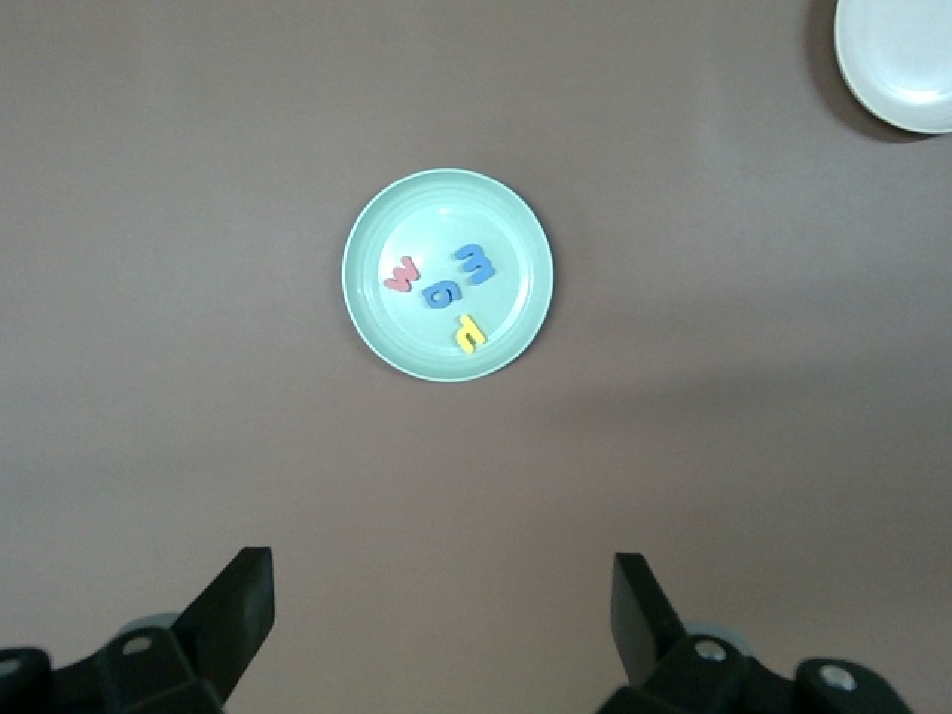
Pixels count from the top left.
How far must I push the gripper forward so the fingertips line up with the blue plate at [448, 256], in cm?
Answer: About 41.0 centimeters.
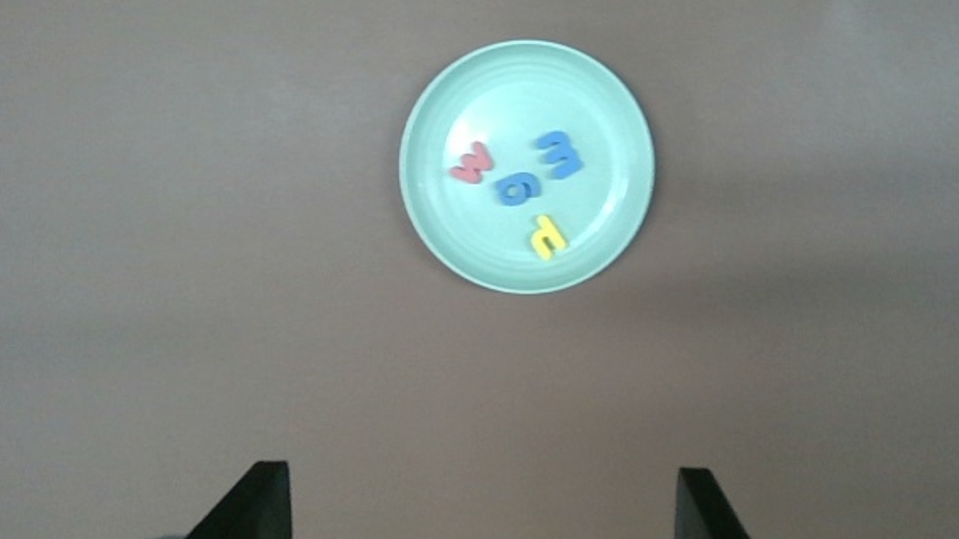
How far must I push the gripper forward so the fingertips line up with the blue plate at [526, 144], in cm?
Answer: About 38.3 centimeters.
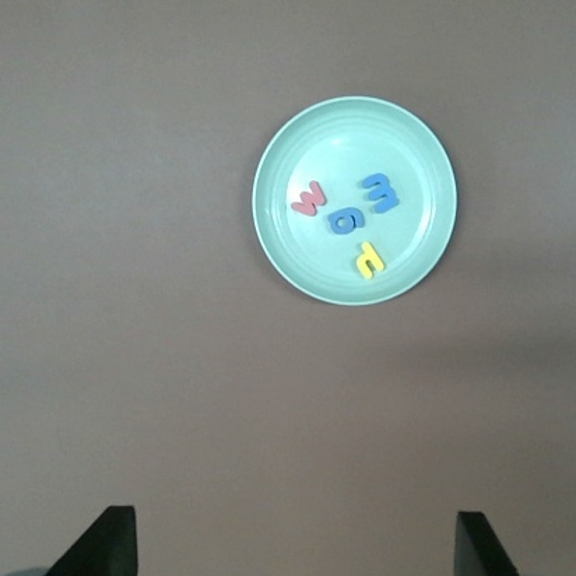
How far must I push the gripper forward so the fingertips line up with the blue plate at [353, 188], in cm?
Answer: About 39.8 centimeters.
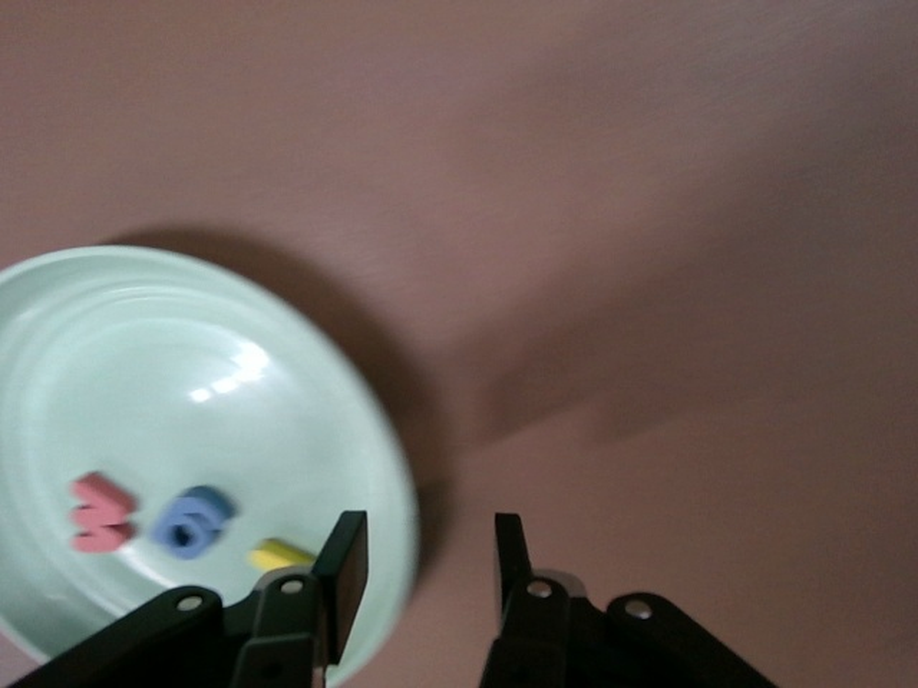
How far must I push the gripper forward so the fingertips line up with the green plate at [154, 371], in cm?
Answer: About 5.8 centimeters.
